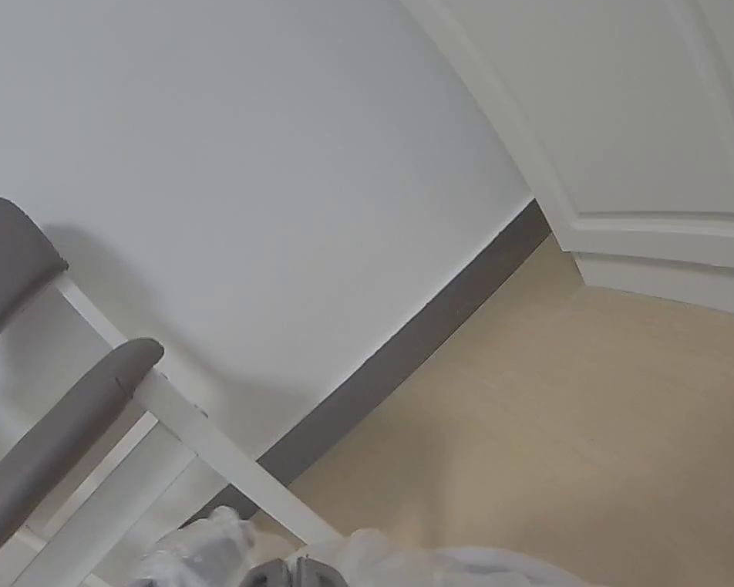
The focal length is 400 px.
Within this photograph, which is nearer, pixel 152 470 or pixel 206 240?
pixel 152 470

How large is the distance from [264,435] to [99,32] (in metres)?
0.818

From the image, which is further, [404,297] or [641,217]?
[404,297]

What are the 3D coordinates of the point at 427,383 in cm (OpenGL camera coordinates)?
(12.1, -17.2, -77.2)

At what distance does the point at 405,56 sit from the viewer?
76.2 cm

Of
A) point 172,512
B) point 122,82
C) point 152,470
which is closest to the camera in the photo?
point 152,470

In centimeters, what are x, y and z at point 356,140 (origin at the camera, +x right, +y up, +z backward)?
(-1.3, 28.7, -74.2)

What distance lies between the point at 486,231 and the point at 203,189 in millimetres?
578

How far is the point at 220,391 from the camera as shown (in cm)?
69.3

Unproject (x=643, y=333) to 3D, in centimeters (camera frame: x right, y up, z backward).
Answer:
(40.9, -4.5, -54.1)

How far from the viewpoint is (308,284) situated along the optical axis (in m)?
0.736

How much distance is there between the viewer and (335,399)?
0.770 metres

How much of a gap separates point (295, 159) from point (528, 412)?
565 millimetres

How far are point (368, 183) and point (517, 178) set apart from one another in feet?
1.183

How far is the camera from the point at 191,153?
2.089ft

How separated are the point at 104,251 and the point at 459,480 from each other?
682 millimetres

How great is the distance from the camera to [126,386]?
0.219m

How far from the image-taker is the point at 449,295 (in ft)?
2.778

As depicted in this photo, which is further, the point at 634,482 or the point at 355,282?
the point at 355,282

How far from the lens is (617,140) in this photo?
44.8cm

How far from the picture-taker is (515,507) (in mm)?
445

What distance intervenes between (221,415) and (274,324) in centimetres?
20.3

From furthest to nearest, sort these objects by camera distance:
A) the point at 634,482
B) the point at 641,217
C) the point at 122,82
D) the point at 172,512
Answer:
1. the point at 172,512
2. the point at 122,82
3. the point at 641,217
4. the point at 634,482
